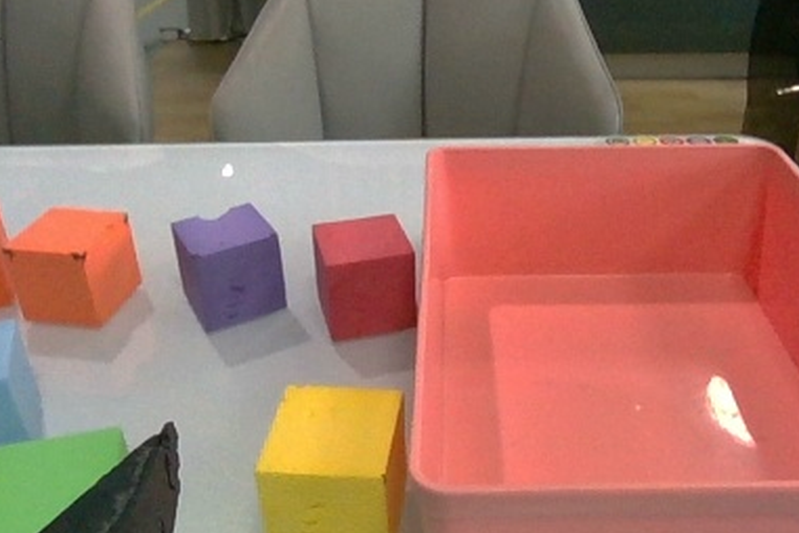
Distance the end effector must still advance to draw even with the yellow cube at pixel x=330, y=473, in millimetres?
198 millimetres

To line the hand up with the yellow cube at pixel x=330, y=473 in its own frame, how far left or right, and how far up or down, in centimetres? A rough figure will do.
left: 5 centimetres, down: 20 centimetres

